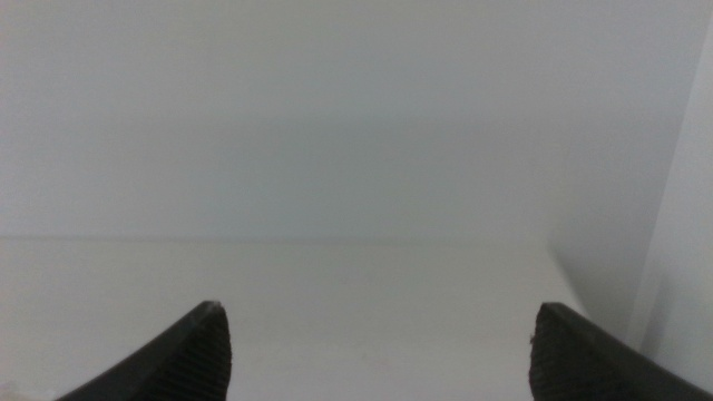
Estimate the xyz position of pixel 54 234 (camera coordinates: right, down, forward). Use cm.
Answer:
(-40.5, 4.7, 67.8)

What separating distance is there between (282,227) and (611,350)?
602 mm

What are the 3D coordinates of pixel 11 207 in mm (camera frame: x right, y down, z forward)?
(-454, 11, 665)

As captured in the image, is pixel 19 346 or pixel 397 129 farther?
pixel 397 129

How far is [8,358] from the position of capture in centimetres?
44.6

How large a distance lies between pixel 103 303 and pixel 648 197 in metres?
0.66

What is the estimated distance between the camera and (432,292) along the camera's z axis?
58.3cm

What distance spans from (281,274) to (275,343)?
123 mm

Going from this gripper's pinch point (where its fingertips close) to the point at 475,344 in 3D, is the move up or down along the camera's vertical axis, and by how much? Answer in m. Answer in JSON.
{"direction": "down", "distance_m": 0.112}

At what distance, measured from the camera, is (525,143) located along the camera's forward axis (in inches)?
24.39

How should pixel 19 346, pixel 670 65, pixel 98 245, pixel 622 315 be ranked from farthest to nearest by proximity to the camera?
1. pixel 622 315
2. pixel 98 245
3. pixel 670 65
4. pixel 19 346

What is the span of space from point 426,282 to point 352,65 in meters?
0.27

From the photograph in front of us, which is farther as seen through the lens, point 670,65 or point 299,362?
point 670,65

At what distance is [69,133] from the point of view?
0.62 metres

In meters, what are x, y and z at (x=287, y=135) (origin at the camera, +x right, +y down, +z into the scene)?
(-0.085, -0.079, 0.624)

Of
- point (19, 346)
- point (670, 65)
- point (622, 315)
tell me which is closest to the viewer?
point (19, 346)

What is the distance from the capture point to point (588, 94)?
1.947 ft

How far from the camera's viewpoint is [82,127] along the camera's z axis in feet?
2.04

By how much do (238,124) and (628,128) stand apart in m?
0.47

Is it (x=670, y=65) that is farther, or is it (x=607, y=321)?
(x=607, y=321)

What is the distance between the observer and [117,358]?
46.1 cm

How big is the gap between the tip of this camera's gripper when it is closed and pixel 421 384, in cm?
36.2

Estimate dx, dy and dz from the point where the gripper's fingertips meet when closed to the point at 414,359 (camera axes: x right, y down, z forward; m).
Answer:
(0.049, 0.121, 0.363)

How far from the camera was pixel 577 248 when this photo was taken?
2.213 feet

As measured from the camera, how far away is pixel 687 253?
587 mm

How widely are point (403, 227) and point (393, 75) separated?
20.1cm

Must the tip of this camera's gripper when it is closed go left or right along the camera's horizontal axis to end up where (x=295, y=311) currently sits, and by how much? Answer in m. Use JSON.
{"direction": "left", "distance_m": 0.073}
